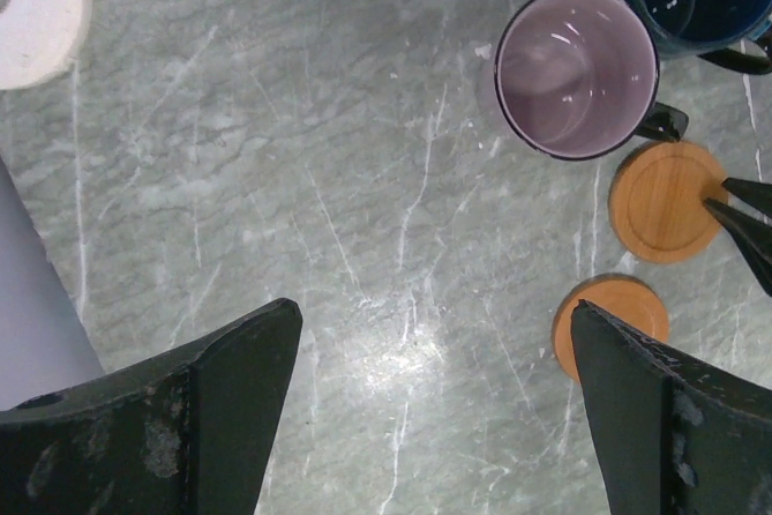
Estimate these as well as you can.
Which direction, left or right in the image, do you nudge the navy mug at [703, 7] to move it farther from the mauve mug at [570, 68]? right
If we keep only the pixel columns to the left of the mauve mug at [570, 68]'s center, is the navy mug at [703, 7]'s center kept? no
